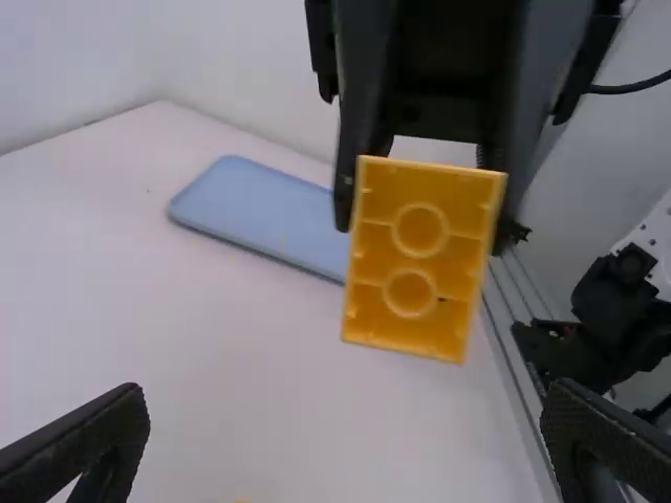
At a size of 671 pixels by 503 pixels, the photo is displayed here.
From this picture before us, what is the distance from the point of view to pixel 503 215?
3.73 inches

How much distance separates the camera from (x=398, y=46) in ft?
0.449

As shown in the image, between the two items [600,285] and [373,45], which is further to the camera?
[600,285]

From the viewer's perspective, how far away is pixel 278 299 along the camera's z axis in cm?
47.1

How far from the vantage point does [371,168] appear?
3.64 inches

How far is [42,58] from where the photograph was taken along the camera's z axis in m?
0.533

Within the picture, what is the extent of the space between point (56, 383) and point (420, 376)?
1.112ft

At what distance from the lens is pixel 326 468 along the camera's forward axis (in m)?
0.321

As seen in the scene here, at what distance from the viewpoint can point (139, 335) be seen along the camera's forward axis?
35.7 cm

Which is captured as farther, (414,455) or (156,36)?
(156,36)

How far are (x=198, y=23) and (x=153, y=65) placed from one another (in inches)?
4.91

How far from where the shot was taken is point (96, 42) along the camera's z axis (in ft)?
2.054

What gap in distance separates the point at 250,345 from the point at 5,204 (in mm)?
303

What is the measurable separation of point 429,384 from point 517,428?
0.351 ft

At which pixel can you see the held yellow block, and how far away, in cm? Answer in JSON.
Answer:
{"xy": [421, 257], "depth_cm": 9.6}

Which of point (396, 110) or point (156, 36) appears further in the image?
point (156, 36)

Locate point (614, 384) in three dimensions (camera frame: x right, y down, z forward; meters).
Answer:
(0.275, 0.131, 0.412)

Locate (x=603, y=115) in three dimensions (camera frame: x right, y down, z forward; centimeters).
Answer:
(54.4, -29.4, 85.2)
